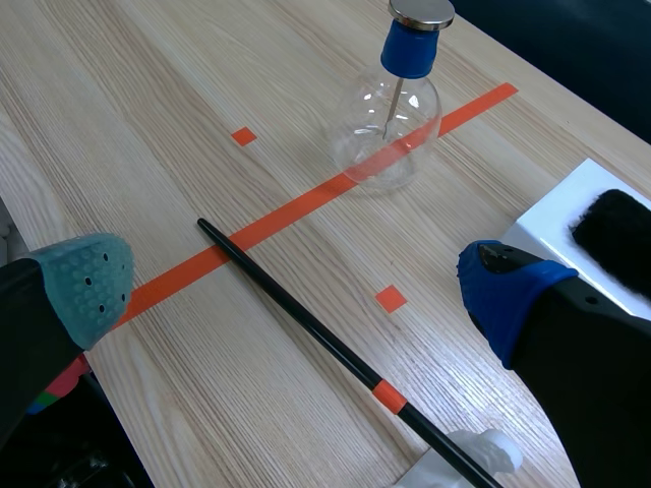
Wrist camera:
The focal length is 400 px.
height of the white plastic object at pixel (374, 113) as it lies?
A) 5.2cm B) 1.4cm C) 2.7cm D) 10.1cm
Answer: D
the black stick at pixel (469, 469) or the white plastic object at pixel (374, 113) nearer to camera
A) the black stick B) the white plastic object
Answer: A
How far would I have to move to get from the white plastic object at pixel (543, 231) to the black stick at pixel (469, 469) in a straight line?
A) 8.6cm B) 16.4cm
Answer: B
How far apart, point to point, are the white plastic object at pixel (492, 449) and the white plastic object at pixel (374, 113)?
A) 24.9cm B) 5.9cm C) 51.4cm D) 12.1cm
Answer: A
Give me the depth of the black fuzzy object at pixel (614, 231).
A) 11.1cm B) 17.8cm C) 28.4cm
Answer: C
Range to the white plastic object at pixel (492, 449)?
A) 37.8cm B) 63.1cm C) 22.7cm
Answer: C
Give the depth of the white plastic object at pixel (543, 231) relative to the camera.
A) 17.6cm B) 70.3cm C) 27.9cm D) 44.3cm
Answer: C
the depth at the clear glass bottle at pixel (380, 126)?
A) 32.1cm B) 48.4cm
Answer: A
